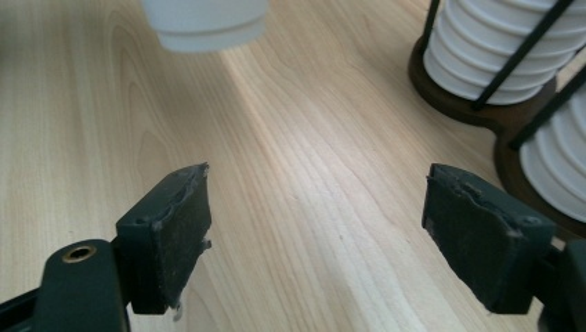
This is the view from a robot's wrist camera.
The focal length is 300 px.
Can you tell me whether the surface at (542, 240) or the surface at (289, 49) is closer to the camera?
The surface at (542, 240)
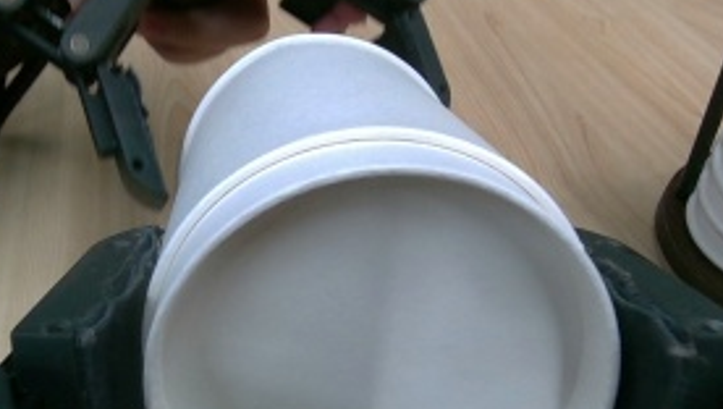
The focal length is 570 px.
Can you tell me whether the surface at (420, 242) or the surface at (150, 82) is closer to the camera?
The surface at (420, 242)
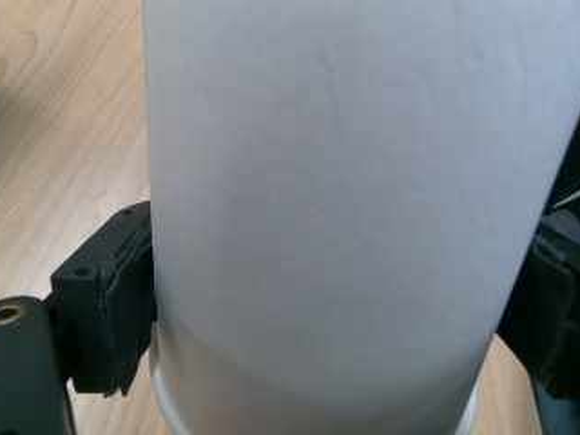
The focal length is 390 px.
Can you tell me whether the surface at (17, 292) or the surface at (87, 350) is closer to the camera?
The surface at (87, 350)
